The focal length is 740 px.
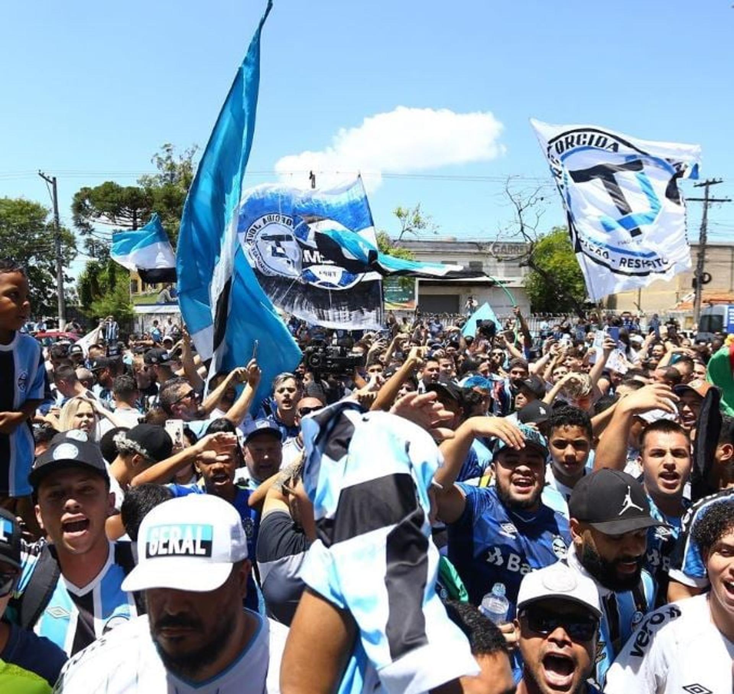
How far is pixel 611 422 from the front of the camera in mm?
3369

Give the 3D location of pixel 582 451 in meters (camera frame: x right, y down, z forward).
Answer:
(1.11, 0.54, 3.79)

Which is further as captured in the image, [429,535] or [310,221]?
[310,221]

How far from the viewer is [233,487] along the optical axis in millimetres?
3738

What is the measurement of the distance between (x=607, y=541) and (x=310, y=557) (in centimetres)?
153

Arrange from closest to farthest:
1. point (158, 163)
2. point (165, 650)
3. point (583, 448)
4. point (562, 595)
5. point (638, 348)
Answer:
point (165, 650) → point (562, 595) → point (583, 448) → point (638, 348) → point (158, 163)

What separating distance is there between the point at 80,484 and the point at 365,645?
1639 mm

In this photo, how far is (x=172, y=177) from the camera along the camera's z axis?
4681 centimetres

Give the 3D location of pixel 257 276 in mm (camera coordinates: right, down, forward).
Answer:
(-1467, -939, 9828)

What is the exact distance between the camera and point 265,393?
22.5ft

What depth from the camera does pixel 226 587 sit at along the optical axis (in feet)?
6.01

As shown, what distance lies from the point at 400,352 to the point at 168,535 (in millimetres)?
10644

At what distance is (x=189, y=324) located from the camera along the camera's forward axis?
21.4 ft

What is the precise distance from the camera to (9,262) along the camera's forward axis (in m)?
4.00

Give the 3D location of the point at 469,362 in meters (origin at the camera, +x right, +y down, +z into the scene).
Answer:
(1.35, 0.20, 9.68)

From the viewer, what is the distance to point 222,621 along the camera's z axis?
1.81 metres

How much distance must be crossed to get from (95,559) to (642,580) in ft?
6.64

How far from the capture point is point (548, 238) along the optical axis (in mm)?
53562

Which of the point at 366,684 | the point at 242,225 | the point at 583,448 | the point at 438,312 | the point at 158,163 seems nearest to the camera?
the point at 366,684

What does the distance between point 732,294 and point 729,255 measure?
7.20m

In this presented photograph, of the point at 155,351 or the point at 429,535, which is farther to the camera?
the point at 155,351

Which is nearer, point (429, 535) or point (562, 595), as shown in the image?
point (429, 535)

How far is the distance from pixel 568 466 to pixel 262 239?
6.98m
